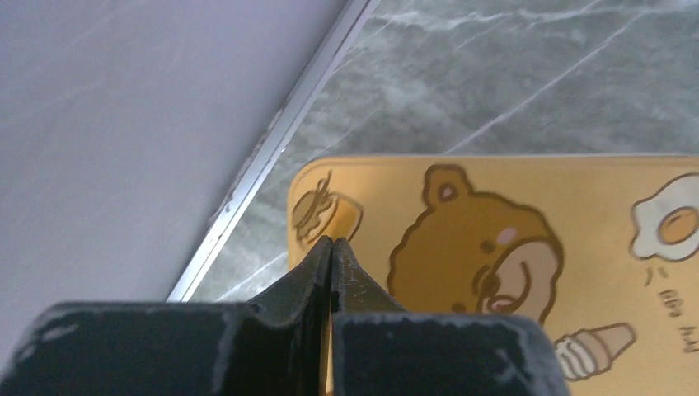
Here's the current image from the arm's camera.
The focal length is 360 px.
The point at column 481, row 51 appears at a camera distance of 19.6 cm.
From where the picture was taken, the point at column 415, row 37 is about 20.0 cm away.
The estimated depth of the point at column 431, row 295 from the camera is 14.9 cm.
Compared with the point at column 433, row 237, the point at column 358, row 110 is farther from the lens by 6.1 cm.
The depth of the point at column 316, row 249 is 12.3 cm.
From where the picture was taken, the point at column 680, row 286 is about 13.4 cm away.
